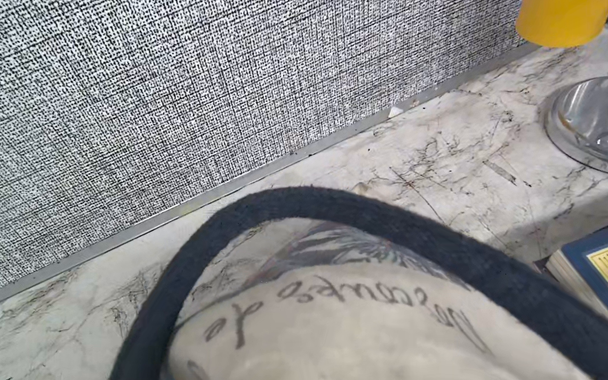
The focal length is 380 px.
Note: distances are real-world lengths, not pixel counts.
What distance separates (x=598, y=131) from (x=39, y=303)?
2.276 ft

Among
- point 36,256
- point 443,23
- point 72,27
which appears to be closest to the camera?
point 72,27

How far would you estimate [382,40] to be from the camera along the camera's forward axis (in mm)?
541

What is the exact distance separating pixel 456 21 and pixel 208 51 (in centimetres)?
35.4

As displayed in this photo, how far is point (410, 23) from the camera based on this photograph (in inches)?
21.49

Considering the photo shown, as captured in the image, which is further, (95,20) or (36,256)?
(36,256)

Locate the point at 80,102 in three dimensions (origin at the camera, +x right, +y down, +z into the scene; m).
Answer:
(-0.245, -0.090, 0.395)

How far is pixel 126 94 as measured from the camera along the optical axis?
415mm

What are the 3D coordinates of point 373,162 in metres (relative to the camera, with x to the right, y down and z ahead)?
(0.088, -0.032, 0.530)

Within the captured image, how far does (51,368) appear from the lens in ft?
1.221

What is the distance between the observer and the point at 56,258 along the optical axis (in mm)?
481

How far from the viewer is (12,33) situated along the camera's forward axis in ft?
1.088

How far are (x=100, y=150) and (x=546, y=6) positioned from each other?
1.691 ft

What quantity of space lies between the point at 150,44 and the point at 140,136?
10.5cm

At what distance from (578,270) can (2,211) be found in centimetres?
58.6

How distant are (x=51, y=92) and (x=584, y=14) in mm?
555

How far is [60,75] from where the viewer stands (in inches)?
14.58

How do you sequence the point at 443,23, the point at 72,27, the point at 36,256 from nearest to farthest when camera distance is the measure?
the point at 72,27 → the point at 36,256 → the point at 443,23

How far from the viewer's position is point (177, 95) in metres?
0.445

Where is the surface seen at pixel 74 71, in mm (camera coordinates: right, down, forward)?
(-239, -115, 375)

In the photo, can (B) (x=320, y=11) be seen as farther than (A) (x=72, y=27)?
Yes

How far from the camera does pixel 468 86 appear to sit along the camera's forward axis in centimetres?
61.4

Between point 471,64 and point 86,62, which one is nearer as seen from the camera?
point 86,62
